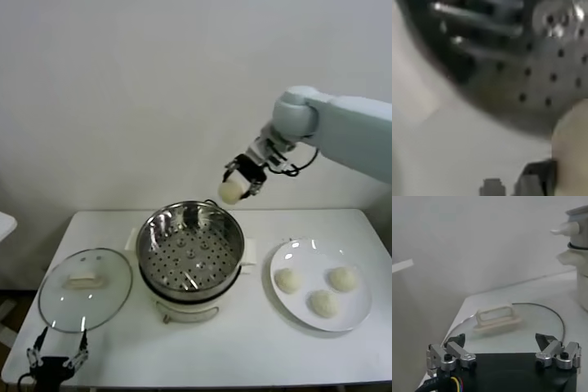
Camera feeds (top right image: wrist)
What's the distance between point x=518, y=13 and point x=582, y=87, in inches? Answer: 3.5 inches.
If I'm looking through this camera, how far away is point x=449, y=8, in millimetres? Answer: 368 millimetres.
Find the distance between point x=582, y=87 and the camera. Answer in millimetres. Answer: 395 millimetres.
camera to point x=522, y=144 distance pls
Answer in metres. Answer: 0.544 metres.
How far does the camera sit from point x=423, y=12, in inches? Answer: 14.2 inches.
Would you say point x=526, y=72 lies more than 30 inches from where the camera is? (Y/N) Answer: N.
